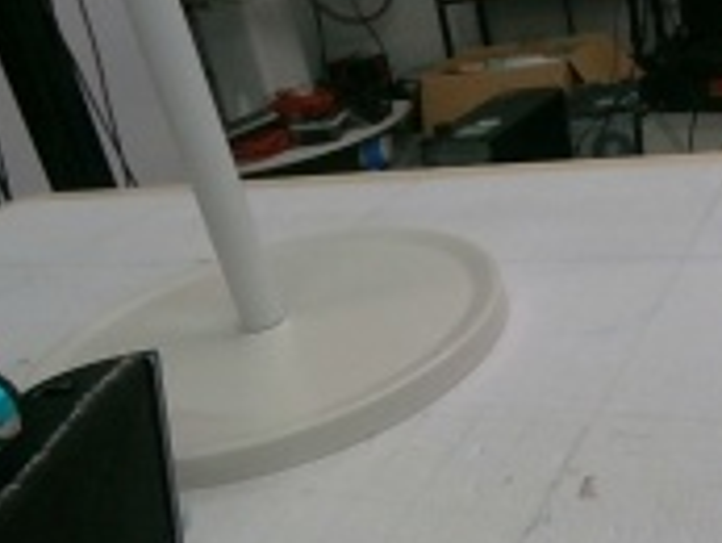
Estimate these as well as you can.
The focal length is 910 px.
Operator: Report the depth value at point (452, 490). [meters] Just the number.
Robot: 0.267
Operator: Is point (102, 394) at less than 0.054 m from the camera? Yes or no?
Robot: no
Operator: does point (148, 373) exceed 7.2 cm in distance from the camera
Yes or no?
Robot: yes
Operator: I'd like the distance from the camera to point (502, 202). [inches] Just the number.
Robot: 20.0
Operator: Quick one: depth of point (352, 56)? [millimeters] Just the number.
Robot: 3709
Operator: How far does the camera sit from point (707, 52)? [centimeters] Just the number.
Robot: 284.3
